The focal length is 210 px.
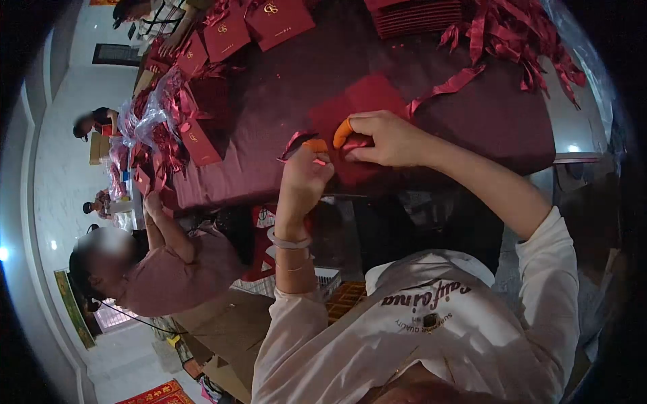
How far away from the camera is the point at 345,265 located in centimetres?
125.9

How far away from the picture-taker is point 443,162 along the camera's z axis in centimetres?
22.6

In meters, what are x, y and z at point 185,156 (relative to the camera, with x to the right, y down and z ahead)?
(-0.453, -0.152, 0.561)

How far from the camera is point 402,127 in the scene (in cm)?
22.8

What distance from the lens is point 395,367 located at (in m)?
0.156

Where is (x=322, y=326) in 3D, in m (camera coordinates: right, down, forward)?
(-0.001, 0.186, 0.271)

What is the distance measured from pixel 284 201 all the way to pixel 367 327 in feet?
0.638

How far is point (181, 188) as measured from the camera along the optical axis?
2.010ft

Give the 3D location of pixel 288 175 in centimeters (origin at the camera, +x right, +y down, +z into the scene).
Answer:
(-4.4, -3.4, 26.1)

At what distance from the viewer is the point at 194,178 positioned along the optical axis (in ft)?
1.832

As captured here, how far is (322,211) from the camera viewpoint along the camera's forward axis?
1203mm

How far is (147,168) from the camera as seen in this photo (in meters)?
0.801

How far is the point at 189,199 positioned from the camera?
0.585 m
